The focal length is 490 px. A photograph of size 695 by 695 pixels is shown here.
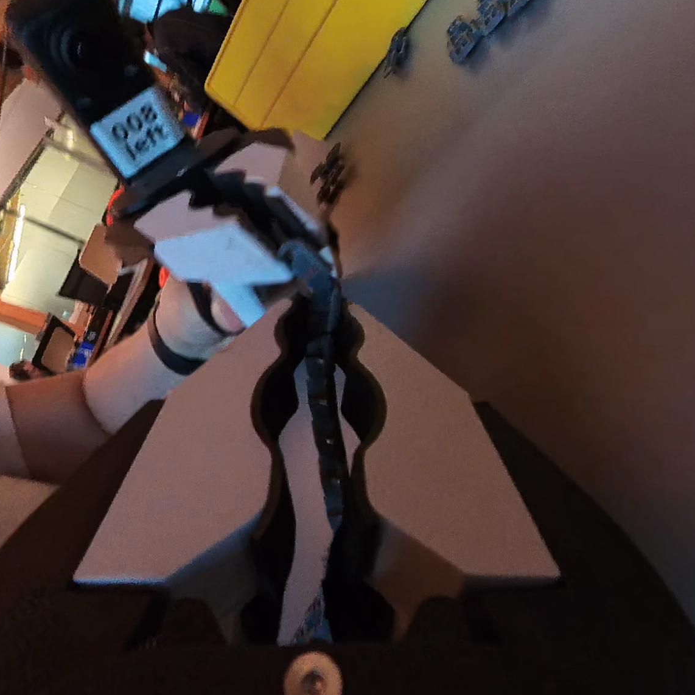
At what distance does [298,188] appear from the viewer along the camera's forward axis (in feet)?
0.525

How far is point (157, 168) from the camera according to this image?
0.792 ft

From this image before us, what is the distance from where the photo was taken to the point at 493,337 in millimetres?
158

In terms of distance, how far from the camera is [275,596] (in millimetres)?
204

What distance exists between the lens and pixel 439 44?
28.0 cm

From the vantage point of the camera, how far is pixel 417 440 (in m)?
0.086

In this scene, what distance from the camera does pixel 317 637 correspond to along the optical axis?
0.172m

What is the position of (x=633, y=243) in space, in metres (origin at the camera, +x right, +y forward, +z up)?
(0.072, 0.128, 0.026)

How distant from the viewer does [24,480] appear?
1.222ft

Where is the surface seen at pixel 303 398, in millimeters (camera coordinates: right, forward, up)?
(-25, 258, -27)

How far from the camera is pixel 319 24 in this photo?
1.077ft

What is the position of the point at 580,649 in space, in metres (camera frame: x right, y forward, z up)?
(0.027, 0.059, -0.035)
